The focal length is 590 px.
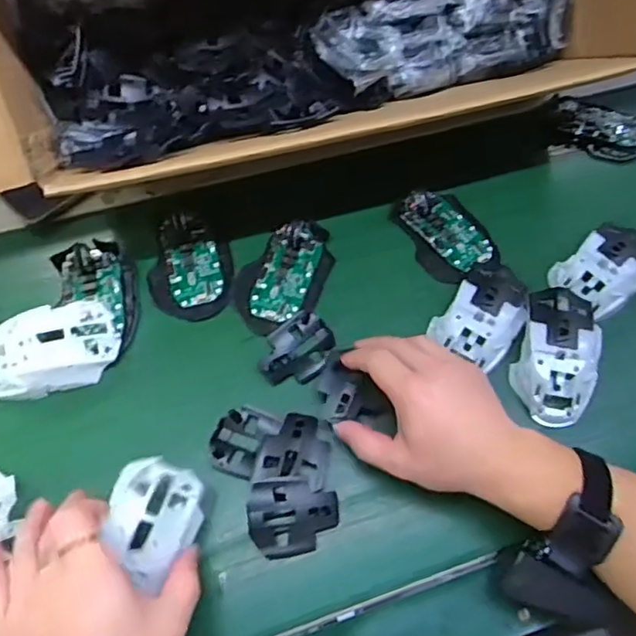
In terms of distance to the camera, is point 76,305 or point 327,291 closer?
point 76,305

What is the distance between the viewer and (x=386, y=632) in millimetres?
418

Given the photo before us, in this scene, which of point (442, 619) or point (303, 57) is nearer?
point (442, 619)

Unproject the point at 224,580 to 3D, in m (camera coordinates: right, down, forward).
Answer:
(-0.066, 0.187, 0.441)

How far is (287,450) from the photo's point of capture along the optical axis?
0.461 metres

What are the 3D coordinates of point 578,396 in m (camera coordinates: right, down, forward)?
(0.208, 0.062, 0.462)

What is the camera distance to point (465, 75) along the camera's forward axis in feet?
1.797

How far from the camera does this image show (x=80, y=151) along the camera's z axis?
0.457 meters

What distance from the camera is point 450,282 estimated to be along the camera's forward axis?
0.526 meters

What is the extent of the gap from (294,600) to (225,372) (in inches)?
7.28

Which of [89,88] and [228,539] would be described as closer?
[228,539]

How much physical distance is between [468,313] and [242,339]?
0.635ft

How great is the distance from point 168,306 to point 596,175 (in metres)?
0.451

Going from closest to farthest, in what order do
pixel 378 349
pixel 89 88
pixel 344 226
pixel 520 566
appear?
pixel 520 566
pixel 378 349
pixel 89 88
pixel 344 226

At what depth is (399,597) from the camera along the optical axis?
42.5 centimetres

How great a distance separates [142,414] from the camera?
0.524 metres

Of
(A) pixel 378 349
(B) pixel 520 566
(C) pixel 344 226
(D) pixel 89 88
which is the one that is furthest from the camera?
(C) pixel 344 226

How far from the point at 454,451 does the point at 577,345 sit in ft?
0.477

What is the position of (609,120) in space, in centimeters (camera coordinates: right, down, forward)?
(31.0, -21.0, 59.9)

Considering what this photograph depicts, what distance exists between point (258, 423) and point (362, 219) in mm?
242

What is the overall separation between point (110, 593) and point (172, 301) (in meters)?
0.250

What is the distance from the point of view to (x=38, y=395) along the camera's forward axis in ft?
1.620

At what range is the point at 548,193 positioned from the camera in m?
0.637
